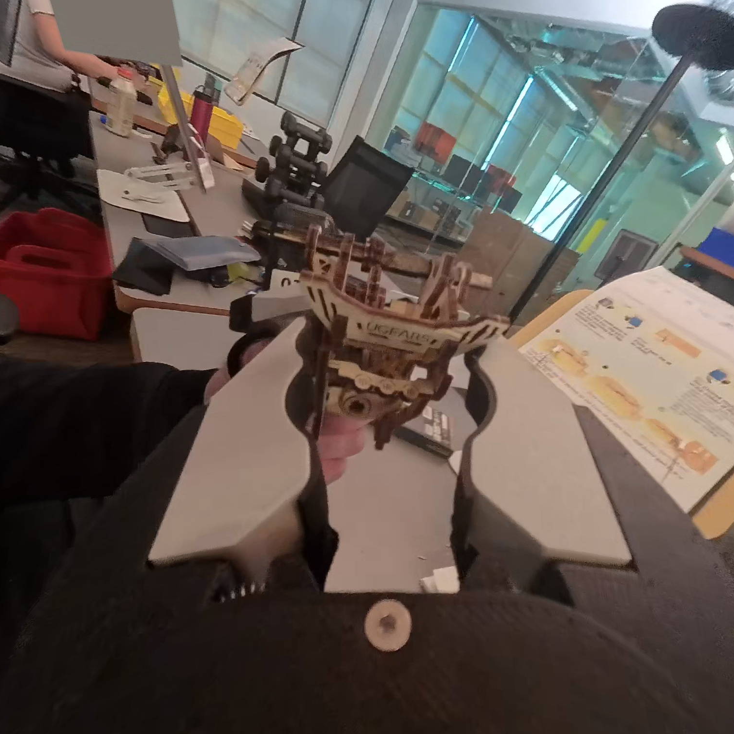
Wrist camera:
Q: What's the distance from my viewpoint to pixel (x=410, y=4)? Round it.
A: 14 ft.
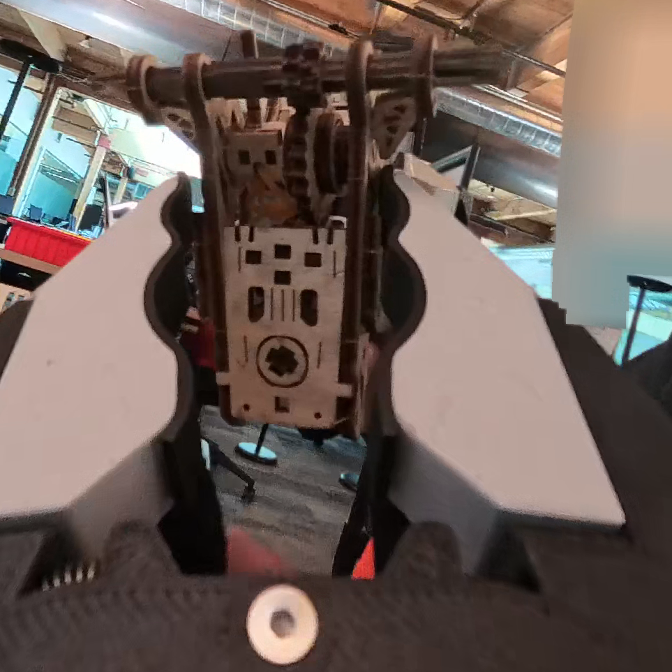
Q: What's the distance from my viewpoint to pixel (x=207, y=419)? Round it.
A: 12 ft.
